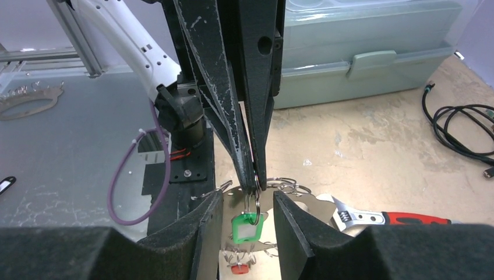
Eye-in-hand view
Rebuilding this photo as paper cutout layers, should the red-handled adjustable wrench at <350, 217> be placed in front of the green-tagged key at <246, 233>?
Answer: No.
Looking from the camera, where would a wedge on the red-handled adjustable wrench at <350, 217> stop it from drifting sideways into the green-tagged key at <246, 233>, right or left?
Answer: Left.
